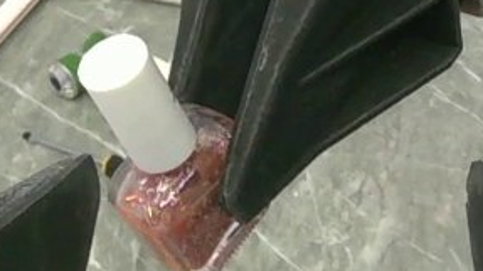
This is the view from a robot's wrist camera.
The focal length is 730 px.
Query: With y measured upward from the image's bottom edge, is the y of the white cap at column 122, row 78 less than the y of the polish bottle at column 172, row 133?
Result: No
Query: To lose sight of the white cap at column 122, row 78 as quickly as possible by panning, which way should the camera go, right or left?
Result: Right
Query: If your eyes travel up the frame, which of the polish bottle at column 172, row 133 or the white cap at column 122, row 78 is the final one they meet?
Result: The white cap
